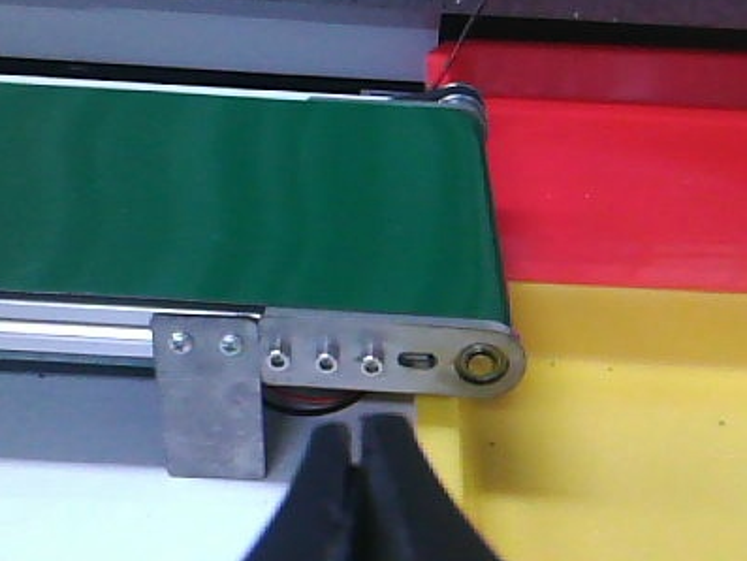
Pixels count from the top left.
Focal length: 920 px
> Work out how far the gripper fingertips are from the metal bracket at column 217, row 394. (Unit: mm) Answer in a sentence.
That's about 189 mm.
> Work out how far the gripper fingertips are from the yellow tray at column 697, row 526. (Unit: mm) Answer in a sentence.
That's about 223 mm.
> Work out how far the gripper fingertips are from the red tray at column 697, row 187. (Unit: mm) Answer in a sentence.
That's about 411 mm.
